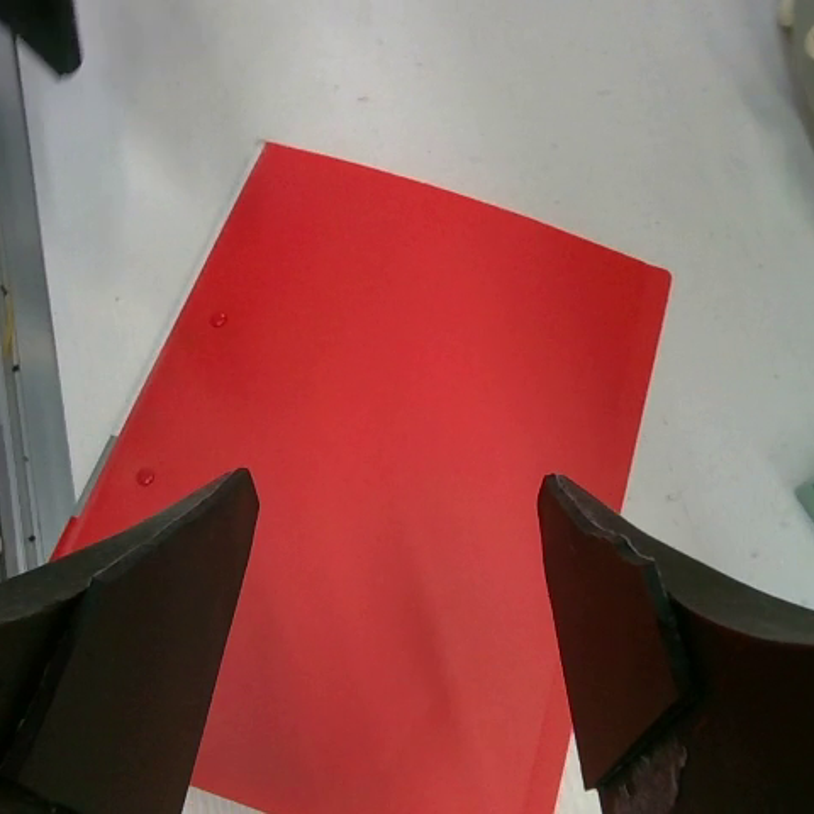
Prompt: In the direction the gripper is pointing, how far off is the red folder @ (395, 346)?
Response: 6.5 inches

Prompt: how much to nudge the hand left or right for the red folder @ (395, 346)
Response: Left: 0.4 inches

